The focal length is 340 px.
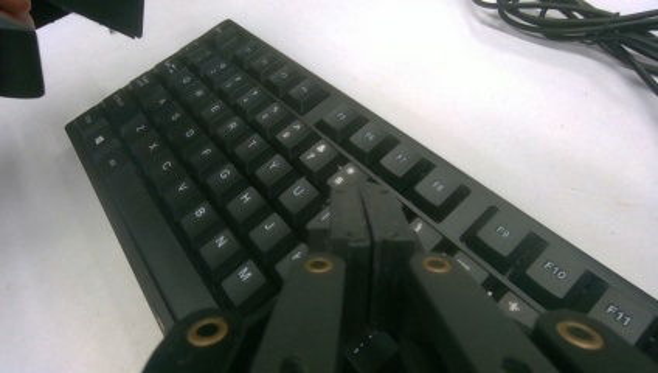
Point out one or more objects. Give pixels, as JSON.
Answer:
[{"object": "cable", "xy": [590, 30]}]

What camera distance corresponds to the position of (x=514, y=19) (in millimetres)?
206

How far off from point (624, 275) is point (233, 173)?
0.527 feet

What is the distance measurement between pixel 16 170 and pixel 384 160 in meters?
0.234

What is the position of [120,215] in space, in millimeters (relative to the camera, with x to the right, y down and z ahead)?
(-100, 14, 161)

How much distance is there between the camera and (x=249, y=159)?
0.157 m

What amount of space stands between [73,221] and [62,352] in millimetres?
70

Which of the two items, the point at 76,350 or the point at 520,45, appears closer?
the point at 76,350

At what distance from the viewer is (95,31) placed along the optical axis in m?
0.295

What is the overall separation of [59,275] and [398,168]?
0.172m

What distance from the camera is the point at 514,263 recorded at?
0.365ft

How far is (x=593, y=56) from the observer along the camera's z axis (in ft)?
0.603

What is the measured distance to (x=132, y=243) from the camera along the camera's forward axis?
0.151 meters

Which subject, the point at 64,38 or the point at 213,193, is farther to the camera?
the point at 64,38

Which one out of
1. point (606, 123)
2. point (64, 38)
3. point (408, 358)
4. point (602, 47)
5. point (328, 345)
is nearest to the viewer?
point (328, 345)

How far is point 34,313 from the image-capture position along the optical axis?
0.157m

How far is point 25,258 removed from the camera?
0.176m

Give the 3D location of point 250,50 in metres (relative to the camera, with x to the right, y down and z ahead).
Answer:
(-0.047, -0.083, 0.205)
